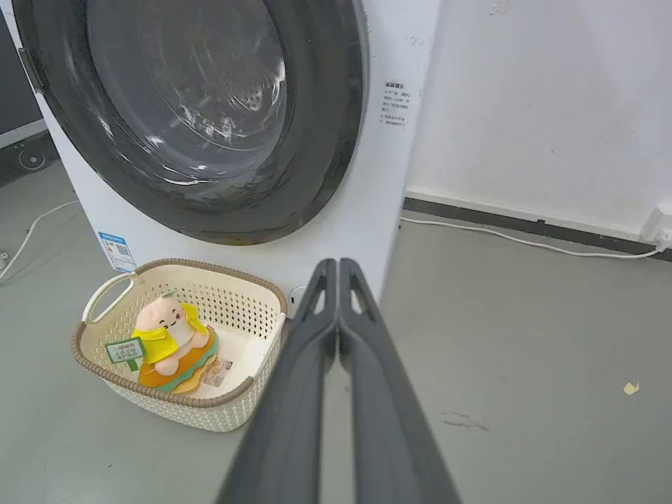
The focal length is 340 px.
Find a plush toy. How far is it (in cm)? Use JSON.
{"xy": [180, 341], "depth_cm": 55.4}
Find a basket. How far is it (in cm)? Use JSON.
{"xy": [239, 302], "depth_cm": 65.2}
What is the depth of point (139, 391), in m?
0.457
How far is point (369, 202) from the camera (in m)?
0.474
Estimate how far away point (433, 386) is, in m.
0.635
